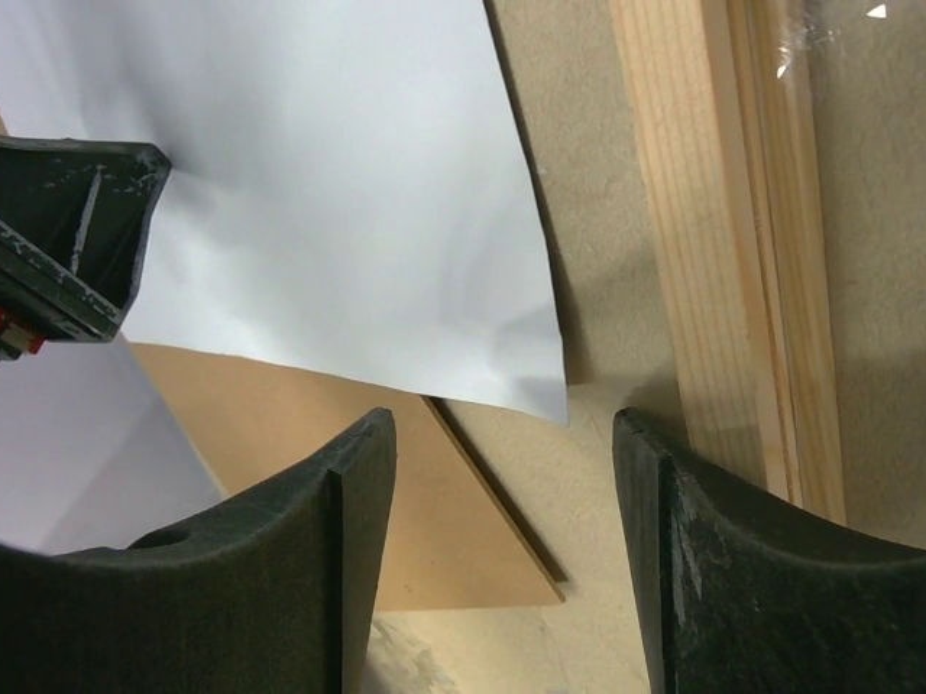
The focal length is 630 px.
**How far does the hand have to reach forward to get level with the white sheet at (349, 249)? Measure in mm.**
about 66 millimetres

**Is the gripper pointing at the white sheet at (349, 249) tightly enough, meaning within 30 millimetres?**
no

